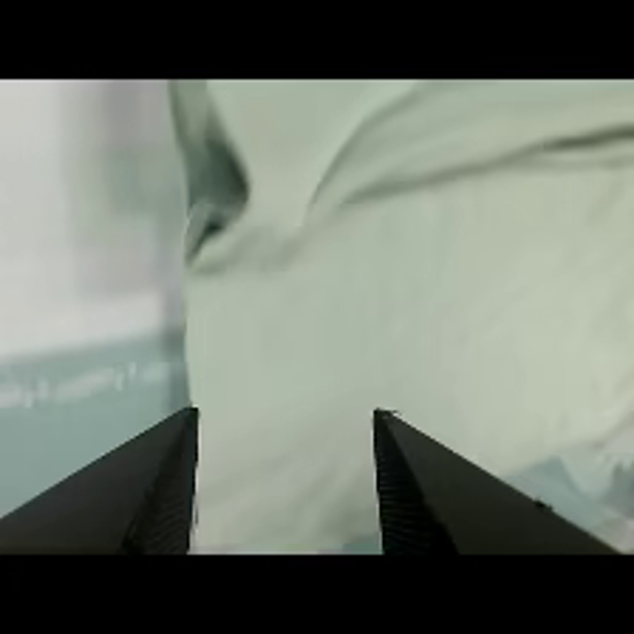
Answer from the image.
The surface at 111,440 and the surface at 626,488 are 42.5 cm apart.
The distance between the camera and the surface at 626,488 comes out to 53.3 cm.
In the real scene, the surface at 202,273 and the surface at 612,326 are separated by 28.6 cm, point to point.
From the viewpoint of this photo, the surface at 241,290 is 28.5 cm away.
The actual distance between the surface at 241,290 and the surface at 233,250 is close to 1.9 cm.
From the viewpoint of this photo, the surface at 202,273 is 27.2 cm away.
